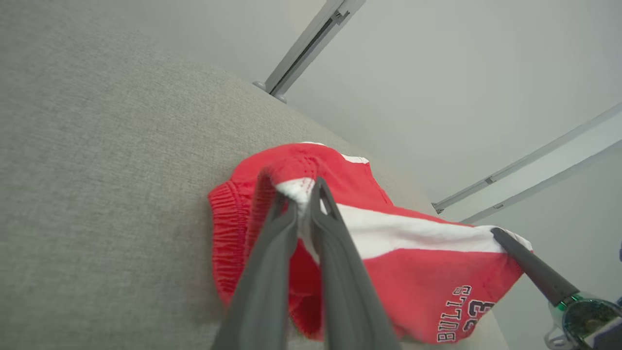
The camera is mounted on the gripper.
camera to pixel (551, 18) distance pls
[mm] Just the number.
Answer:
589
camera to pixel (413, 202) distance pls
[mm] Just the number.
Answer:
491
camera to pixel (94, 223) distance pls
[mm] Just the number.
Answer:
114
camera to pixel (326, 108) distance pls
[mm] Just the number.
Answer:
719
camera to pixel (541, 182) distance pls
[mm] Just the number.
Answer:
1037
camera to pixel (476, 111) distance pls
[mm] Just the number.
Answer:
814
